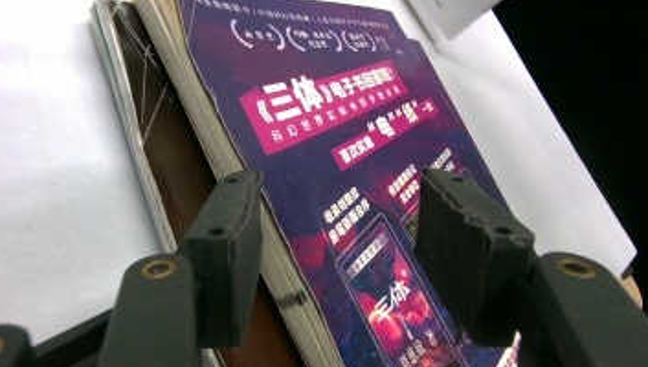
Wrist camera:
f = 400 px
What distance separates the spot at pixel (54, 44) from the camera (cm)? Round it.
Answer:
Close to 13 cm.
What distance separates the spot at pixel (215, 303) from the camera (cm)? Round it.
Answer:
Close to 7 cm.
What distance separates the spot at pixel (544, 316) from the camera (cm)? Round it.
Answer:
Close to 6 cm.
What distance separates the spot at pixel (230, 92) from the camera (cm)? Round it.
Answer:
Close to 14 cm.
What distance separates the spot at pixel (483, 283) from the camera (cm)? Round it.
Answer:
Close to 8 cm.
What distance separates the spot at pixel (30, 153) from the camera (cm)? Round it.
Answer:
Close to 11 cm.
